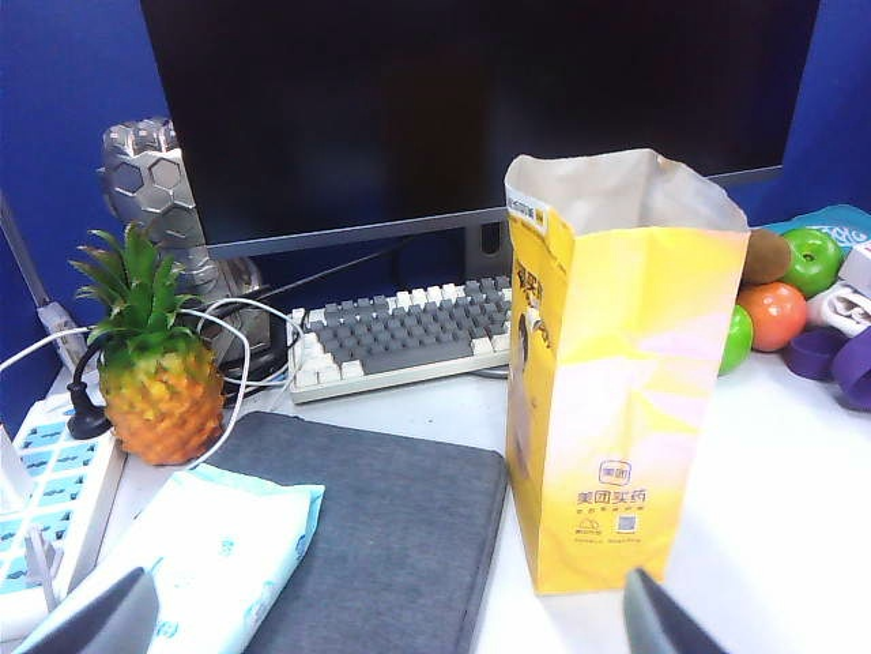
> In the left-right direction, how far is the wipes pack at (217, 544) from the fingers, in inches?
6 left
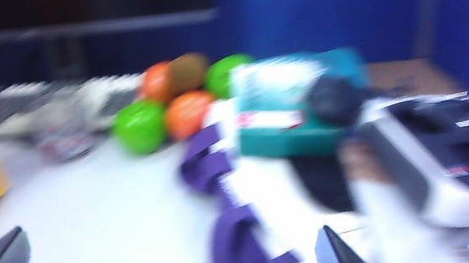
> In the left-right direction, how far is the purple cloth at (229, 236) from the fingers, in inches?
1 right
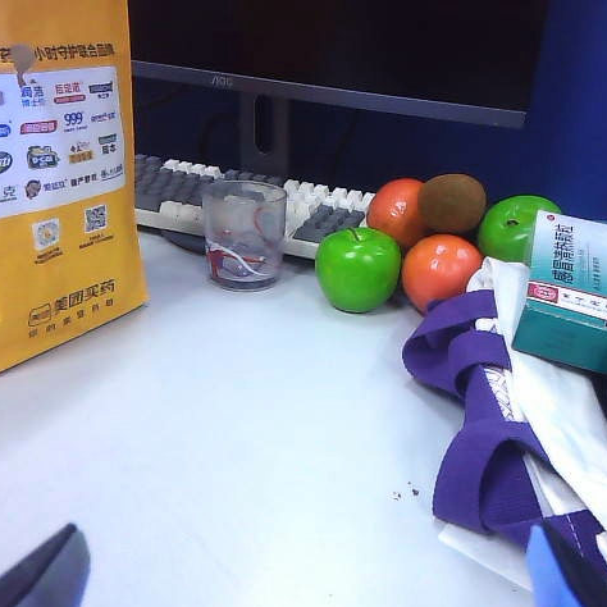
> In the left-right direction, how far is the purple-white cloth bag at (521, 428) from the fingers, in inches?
4 right
